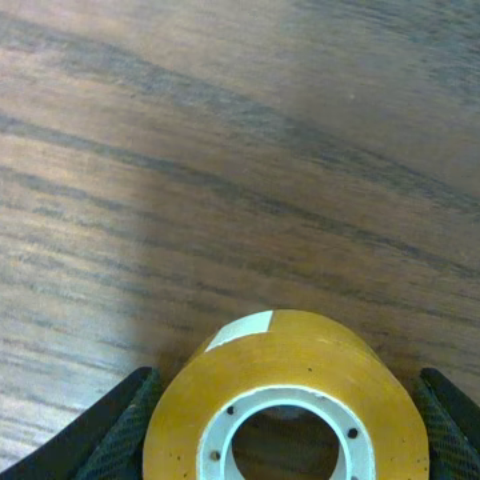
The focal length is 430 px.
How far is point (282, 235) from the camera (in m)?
0.10
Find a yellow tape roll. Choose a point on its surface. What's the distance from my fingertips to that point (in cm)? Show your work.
Where the fingertips would meet: pixel (278, 393), depth: about 9.5 cm
Yellow tape roll: pixel (284, 358), depth: about 7.6 cm
Ahead = object depth - fingertip depth = 7.6 - 9.5 = -1.9 cm
Right of the fingertips: about 0.1 cm
Down from the fingertips: about -1.3 cm
Straight-line distance = sqrt(ahead^2 + right^2 + down^2) = sqrt((-1.9)^2 + 0.1^2 + (-1.3)^2) = 2.3 cm
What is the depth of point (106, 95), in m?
0.10
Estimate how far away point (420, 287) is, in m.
0.10
